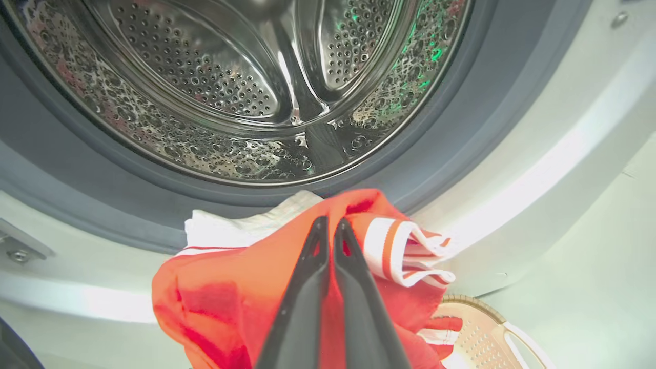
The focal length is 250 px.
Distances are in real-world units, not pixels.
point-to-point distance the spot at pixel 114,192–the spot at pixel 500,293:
0.630 meters
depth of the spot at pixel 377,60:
0.469 meters
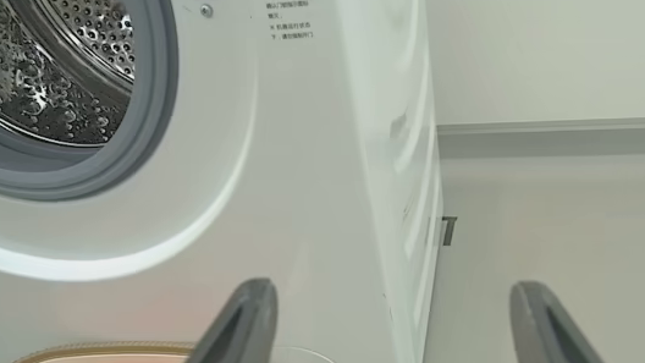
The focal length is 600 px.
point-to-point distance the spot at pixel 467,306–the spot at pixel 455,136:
0.467 meters
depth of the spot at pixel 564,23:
1.000 meters
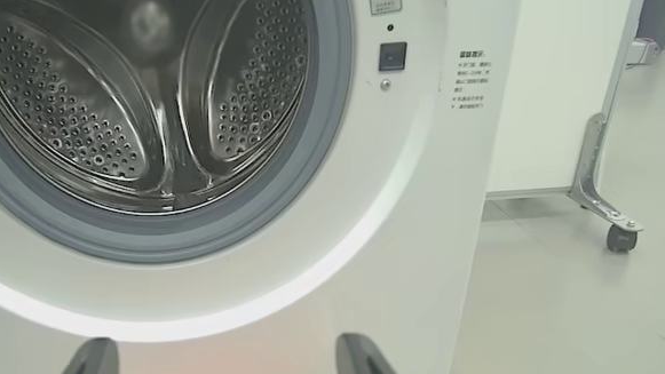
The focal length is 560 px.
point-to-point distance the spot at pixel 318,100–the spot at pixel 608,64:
1.016 meters
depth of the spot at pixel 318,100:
0.511 meters
